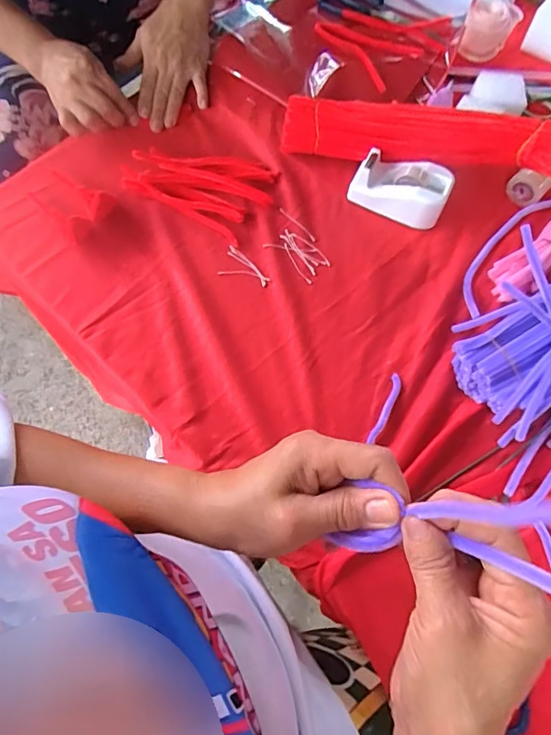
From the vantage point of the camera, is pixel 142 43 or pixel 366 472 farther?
pixel 142 43

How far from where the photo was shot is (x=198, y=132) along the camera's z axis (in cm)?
59.5

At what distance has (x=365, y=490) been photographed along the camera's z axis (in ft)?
0.82

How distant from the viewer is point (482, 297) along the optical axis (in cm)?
49.1

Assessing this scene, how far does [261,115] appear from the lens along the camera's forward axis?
1.927 ft

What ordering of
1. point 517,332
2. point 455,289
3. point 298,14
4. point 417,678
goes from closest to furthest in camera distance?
point 417,678
point 517,332
point 455,289
point 298,14

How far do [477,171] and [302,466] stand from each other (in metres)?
0.44

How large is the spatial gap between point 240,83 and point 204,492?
1.821 feet

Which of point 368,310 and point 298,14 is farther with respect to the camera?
point 298,14

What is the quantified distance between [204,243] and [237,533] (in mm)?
363

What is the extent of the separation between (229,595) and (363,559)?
0.11 meters

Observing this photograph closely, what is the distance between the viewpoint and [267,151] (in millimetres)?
560

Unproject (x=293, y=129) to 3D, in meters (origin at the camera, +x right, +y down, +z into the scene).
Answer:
(0.021, -0.274, 0.539)

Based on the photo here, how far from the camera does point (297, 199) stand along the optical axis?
54.5 centimetres

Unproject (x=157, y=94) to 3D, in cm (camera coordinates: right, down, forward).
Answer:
(-15.0, -34.7, 59.4)

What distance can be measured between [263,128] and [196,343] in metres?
0.30

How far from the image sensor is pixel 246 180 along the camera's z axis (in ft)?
1.80

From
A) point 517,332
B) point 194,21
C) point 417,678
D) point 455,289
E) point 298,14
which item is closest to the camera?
point 417,678

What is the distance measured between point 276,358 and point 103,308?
0.19m

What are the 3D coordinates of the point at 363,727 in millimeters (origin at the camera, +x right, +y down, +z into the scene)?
(70, 286, 384)

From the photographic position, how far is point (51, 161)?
0.57 m

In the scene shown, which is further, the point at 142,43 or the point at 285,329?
the point at 142,43

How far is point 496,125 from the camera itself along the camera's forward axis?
466 mm
